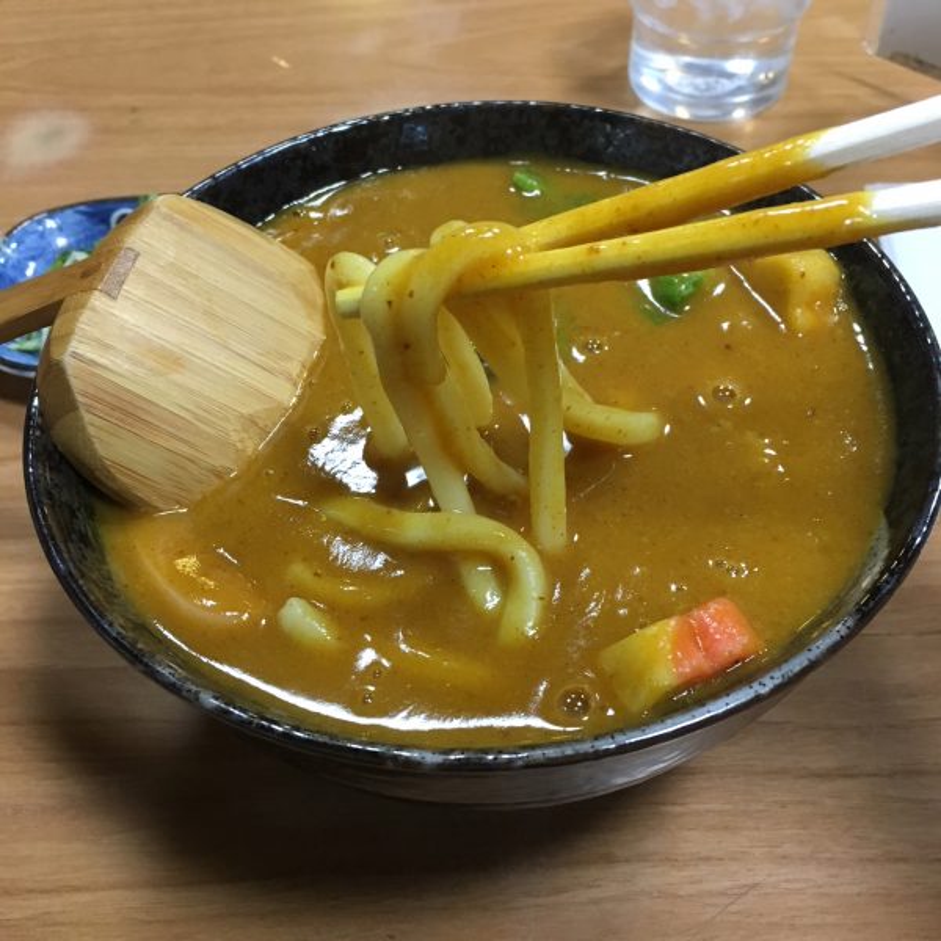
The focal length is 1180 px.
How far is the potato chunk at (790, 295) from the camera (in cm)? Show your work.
Edge pixels: (740, 273), (841, 274)
True size ≈ 2.4 cm
Size in pixels = √((841 − 740)² + (274 − 273)²) = 101 px
Distance = focal length × true size / size in pixels = 1180 × 2.4 / 101 = 28.0 cm
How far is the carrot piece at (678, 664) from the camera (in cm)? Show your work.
Edge pixels: (608, 689), (745, 617)
True size ≈ 2.8 cm
Size in pixels = √((745 − 608)² + (689 − 617)²) = 155 px
Distance = focal length × true size / size in pixels = 1180 × 2.8 / 155 = 21.3 cm
